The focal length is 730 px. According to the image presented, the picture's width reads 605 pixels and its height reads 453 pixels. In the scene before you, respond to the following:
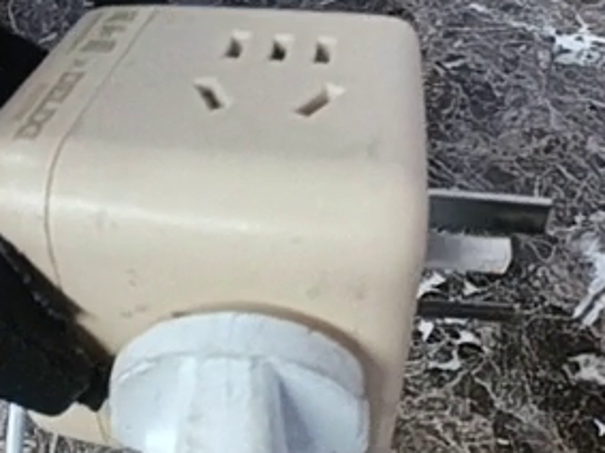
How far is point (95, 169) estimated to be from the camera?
3.15 inches

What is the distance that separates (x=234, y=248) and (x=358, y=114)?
0.024m

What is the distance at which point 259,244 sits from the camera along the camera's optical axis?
3.07 inches

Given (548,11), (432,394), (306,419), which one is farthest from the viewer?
(548,11)

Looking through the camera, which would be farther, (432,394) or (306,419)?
(432,394)

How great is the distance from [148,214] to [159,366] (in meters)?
0.017

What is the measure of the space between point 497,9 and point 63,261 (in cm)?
31.6

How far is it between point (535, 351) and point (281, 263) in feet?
0.676

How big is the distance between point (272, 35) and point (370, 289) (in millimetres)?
44

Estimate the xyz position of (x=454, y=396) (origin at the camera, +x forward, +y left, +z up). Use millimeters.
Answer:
(259, -55, -62)

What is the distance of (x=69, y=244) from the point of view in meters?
0.081

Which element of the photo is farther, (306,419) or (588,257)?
(588,257)

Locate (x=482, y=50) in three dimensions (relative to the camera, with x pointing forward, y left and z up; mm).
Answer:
(338, -87, 83)

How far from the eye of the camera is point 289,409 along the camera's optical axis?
80 mm

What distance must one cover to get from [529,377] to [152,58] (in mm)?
204

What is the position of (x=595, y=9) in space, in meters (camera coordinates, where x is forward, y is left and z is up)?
(0.336, -0.148, 0.105)

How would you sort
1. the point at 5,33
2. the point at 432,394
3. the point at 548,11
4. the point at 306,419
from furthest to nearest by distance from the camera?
the point at 548,11 → the point at 432,394 → the point at 5,33 → the point at 306,419

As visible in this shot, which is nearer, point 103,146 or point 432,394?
point 103,146

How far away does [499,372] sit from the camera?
260mm

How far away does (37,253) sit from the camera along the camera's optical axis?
8.2 centimetres

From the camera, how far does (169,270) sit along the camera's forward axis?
0.266 feet

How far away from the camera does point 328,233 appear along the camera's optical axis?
3.04 inches

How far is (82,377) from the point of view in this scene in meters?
0.088
